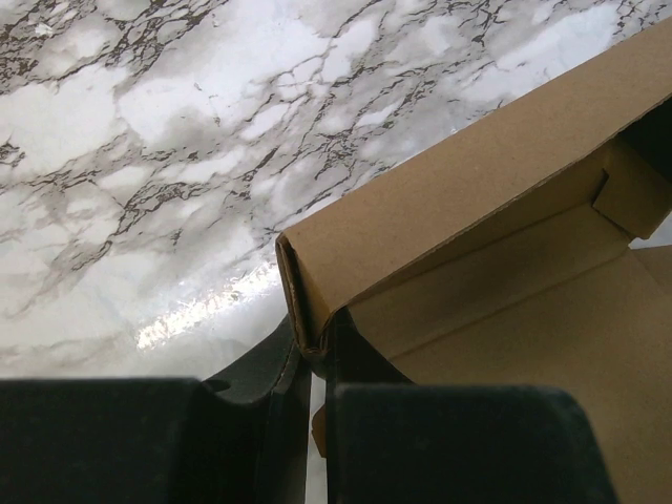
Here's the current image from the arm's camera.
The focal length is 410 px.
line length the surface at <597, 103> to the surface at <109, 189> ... 18.3 cm
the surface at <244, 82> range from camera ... 18.0 cm
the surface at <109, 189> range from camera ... 18.0 cm
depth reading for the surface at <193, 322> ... 17.7 cm
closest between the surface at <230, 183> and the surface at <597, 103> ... The surface at <597, 103>
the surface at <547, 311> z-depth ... 16.1 cm
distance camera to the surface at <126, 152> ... 18.1 cm
